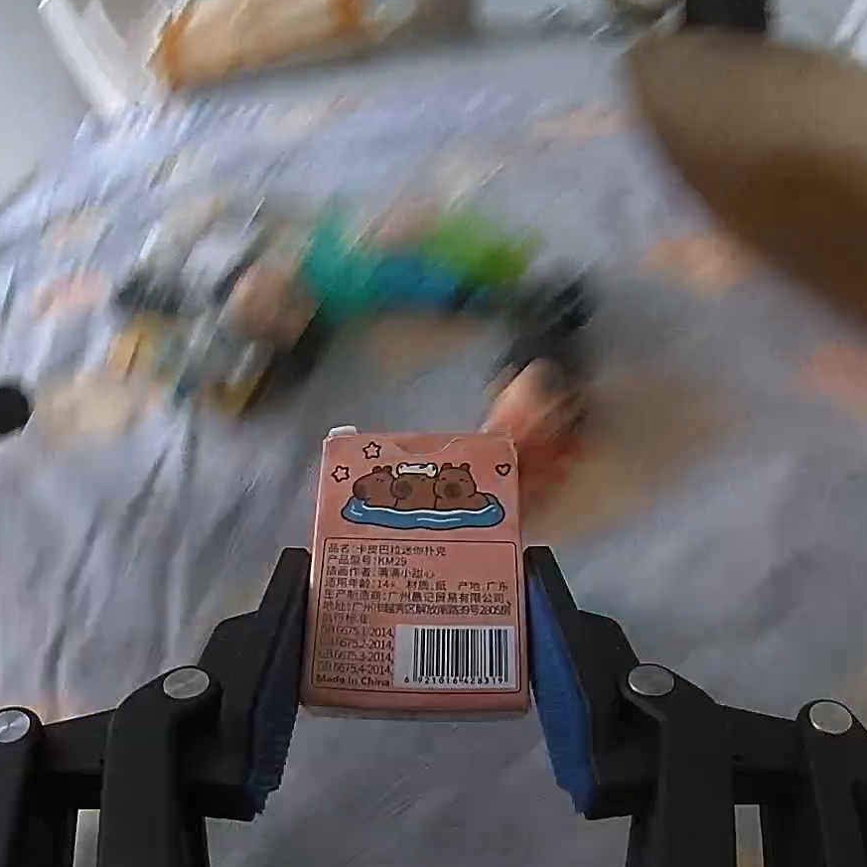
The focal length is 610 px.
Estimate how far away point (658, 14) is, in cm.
53.1
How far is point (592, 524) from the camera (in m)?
0.179
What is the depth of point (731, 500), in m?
0.176
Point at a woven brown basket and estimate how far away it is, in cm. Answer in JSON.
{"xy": [849, 192], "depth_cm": 27.3}
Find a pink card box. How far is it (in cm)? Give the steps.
Position in the image: (417, 579)
Edge pixels: (310, 572), (524, 575)
Apparent size = sqrt((524 - 310)^2 + (575 - 572)^2) = 214 px
Real size ≈ 3.8 cm
Distance from the camera = focal length * real size / apparent size = 610 * 3.8 / 214 = 10.8 cm
